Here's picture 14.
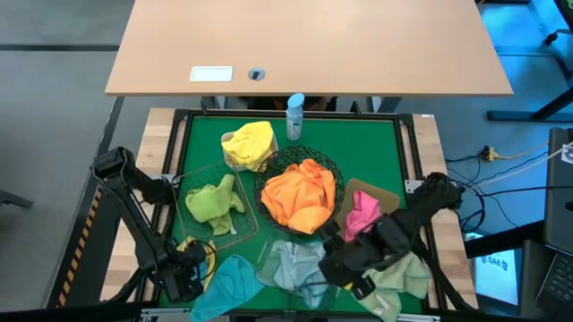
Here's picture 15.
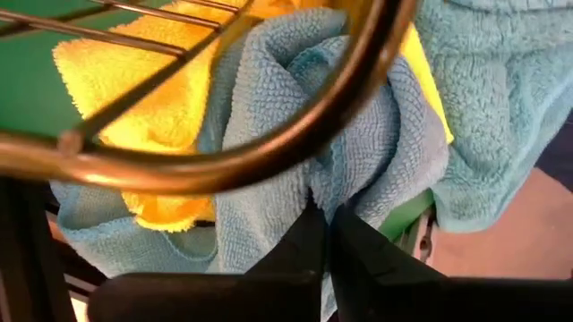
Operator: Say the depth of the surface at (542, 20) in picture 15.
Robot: 12.9 cm
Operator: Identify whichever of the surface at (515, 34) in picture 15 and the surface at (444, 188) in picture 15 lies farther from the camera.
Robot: the surface at (444, 188) in picture 15
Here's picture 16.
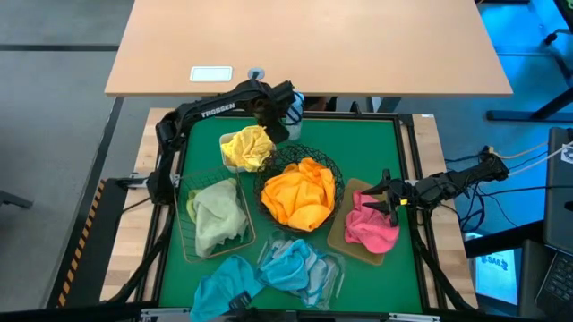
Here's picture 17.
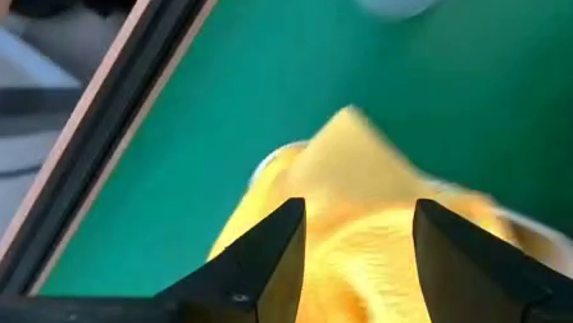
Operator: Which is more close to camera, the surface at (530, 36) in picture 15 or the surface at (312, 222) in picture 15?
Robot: the surface at (312, 222) in picture 15
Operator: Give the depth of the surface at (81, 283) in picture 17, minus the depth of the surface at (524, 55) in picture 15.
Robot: 15.8 cm
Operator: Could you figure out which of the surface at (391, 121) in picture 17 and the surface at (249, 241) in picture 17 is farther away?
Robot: the surface at (391, 121) in picture 17
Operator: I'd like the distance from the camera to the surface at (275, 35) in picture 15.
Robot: 9.9 cm
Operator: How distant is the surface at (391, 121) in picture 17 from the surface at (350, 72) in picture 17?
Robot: 3.6 cm
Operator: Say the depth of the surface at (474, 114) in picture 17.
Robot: 22.2 cm
